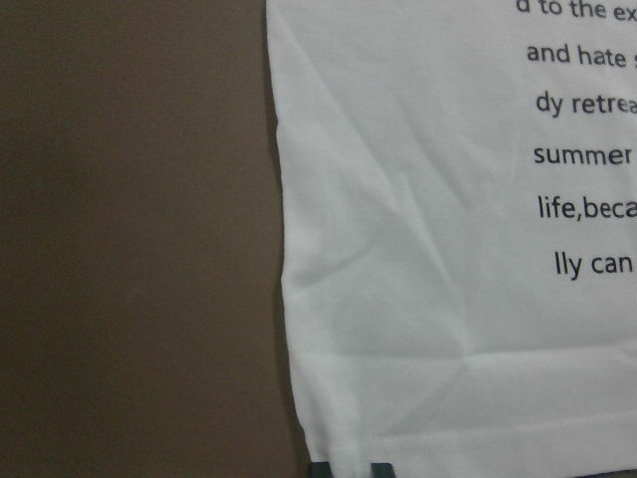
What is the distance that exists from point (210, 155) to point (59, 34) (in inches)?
2.68

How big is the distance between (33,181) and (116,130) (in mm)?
32

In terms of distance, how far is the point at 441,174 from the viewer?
0.584ft

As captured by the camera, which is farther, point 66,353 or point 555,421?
point 555,421

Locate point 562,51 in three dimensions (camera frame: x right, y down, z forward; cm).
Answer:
(10.4, -8.1, 19.6)

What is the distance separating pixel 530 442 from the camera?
16.9 cm

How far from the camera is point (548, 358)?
0.573ft

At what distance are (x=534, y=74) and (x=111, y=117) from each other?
0.167 meters

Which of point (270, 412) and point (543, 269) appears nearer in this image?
point (270, 412)

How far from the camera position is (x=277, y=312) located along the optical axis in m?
0.161

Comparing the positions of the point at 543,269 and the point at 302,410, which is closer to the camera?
the point at 302,410

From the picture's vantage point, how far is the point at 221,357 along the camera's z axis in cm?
15.6

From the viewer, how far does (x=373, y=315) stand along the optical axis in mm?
166

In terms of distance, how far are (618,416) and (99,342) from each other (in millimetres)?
191

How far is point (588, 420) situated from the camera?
0.174 meters

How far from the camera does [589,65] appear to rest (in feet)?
0.648

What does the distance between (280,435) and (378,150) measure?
107mm

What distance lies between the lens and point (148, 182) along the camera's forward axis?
16.0 cm

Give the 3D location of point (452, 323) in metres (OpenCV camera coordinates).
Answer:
(0.049, 0.030, 0.170)

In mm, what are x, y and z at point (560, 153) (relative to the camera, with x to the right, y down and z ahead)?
(99, -36, 189)

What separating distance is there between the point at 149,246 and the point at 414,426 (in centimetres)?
11.1
